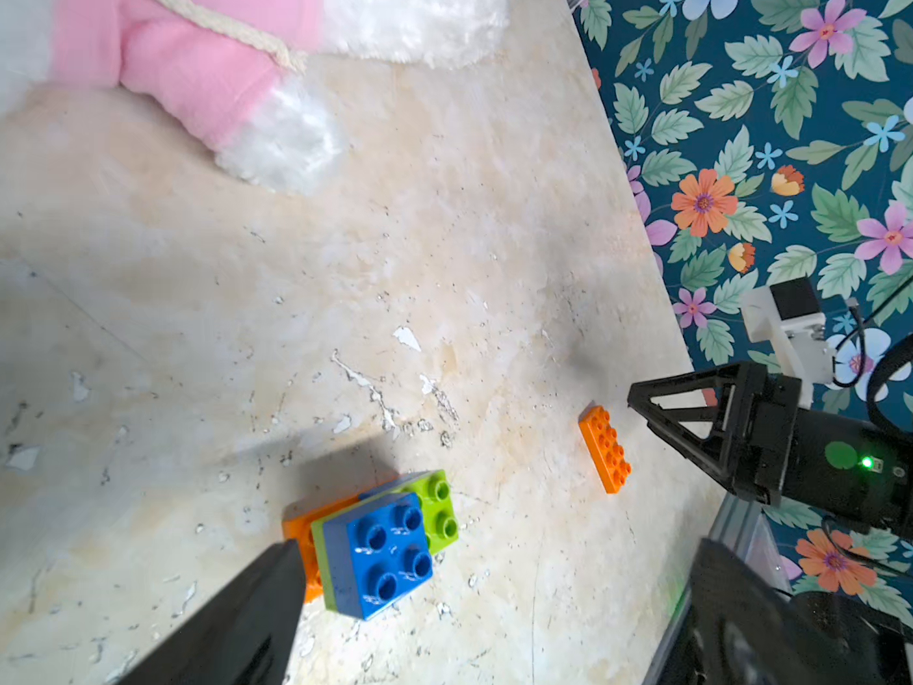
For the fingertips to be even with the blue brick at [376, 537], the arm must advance 0.047 metres.
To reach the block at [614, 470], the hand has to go right.
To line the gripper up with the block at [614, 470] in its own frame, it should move 0.097 metres to the right and 0.198 metres down.
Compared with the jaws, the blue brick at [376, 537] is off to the left.
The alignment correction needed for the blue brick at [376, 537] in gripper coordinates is 0.047 metres to the left and 0.052 metres down.
